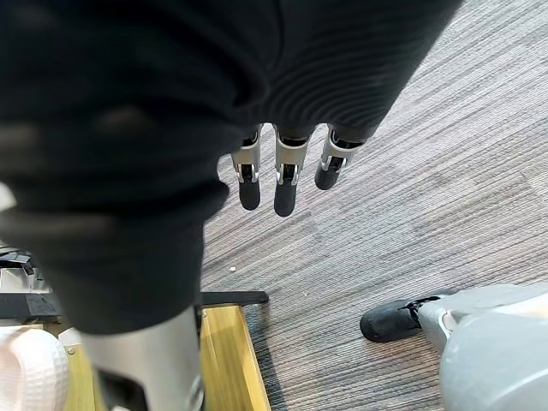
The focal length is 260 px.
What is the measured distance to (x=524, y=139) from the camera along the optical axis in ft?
1.504

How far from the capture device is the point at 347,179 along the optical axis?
1.963 ft

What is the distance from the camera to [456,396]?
5.21 inches

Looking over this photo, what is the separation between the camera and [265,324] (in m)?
0.617

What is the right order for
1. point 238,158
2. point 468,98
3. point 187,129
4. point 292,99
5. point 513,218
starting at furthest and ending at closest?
point 468,98 → point 513,218 → point 238,158 → point 292,99 → point 187,129

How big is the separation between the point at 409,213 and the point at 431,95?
10.24 inches

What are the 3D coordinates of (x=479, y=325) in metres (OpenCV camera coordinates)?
(0.131, 0.068, 0.159)

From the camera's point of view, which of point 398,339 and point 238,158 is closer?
point 238,158

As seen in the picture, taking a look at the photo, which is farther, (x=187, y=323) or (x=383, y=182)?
(x=383, y=182)

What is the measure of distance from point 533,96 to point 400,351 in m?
0.533

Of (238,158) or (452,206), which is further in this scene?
(452,206)

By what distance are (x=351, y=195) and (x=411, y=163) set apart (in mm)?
136

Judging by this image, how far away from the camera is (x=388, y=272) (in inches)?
20.46

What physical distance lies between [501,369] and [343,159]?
12.6 centimetres

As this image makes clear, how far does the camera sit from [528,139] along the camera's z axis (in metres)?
0.456

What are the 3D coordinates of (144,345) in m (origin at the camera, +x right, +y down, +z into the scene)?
(-0.026, 0.027, 0.054)

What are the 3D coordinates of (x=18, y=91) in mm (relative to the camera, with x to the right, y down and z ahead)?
(-31, -16, 32)

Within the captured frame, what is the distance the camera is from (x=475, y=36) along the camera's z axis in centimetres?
52.9

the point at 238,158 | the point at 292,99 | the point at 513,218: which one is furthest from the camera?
the point at 513,218

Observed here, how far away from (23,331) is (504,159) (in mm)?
728

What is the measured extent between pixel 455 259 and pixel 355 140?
0.488 metres

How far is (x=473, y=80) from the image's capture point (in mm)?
516

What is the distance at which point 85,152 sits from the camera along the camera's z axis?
0.037 m
